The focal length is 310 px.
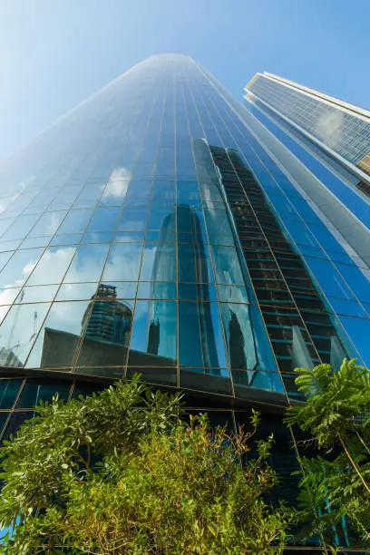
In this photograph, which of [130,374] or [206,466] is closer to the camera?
[206,466]

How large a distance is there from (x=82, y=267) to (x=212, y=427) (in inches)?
414

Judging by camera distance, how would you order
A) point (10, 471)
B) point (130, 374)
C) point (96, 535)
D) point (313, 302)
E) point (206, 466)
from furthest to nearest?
point (313, 302)
point (130, 374)
point (10, 471)
point (206, 466)
point (96, 535)

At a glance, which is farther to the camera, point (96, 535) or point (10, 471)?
point (10, 471)

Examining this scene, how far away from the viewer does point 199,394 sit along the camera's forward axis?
11.9m

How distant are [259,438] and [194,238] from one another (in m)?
11.0

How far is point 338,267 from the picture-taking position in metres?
19.0

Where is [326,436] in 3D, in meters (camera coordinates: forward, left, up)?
(7.85, -3.55, -3.99)

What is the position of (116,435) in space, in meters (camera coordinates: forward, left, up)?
(7.60, 1.66, -3.84)

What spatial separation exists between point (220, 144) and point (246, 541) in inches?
1237

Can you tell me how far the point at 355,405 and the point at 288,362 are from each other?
19.1ft

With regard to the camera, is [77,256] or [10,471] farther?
[77,256]

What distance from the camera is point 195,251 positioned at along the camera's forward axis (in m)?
17.6

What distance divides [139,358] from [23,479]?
22.1 feet

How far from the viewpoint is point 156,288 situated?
50.9 feet

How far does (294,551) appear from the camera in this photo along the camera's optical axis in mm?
8695

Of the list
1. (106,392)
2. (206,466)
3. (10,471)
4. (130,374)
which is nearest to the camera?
(206,466)

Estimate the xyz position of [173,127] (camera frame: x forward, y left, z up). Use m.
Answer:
(33.75, 1.22, 16.16)

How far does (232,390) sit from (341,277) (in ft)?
34.6

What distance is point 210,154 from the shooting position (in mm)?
28406

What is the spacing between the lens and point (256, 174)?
26.7 meters

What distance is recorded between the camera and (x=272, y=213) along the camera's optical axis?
2208 centimetres

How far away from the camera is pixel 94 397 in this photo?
320 inches
